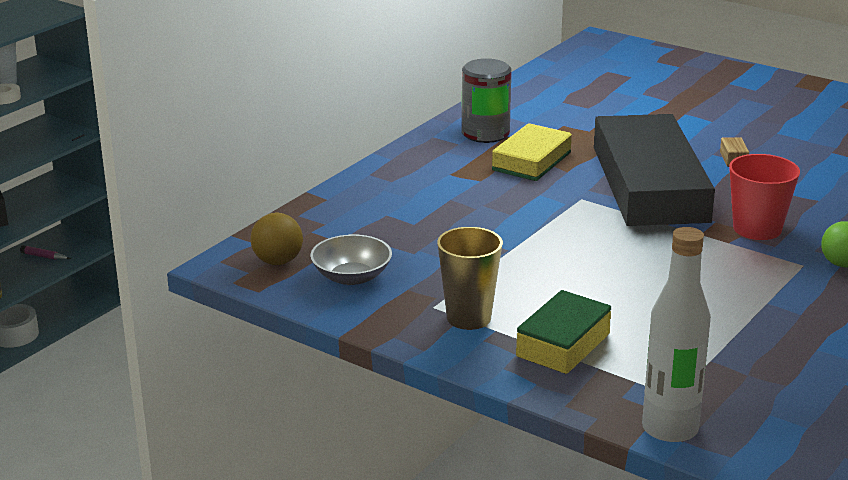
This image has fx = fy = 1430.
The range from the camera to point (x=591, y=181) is 6.7 feet.
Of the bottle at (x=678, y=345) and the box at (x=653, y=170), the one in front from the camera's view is the bottle.
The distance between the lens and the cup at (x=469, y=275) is 5.4 feet.
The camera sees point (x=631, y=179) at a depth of 6.3 feet.
